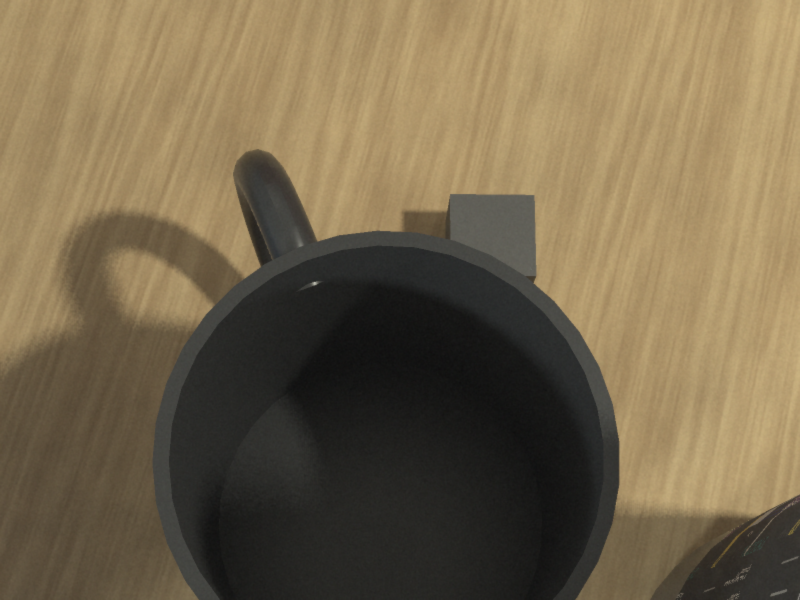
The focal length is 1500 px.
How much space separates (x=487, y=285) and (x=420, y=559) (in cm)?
10.1

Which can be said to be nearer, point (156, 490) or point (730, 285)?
point (156, 490)

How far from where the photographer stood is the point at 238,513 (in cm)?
37.0

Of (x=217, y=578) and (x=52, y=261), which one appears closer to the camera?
(x=217, y=578)

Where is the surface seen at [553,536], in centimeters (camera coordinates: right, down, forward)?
(3.5, 5.4, 34.4)

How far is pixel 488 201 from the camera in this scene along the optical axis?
0.38 metres

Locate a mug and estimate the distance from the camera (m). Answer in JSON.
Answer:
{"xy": [381, 423], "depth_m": 0.377}

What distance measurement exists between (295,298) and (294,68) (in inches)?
4.71

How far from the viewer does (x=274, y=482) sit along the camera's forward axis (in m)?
0.37

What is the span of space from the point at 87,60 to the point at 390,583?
0.16 meters

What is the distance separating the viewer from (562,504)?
0.33 metres

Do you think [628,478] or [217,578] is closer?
[217,578]

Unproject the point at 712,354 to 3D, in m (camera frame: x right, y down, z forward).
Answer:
(0.081, 0.014, 0.388)

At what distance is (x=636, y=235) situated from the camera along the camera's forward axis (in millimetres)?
396

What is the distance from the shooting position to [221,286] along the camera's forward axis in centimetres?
39.0

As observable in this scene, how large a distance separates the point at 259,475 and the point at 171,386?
9.9cm

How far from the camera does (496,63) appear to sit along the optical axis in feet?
1.34

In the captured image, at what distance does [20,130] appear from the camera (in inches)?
15.75
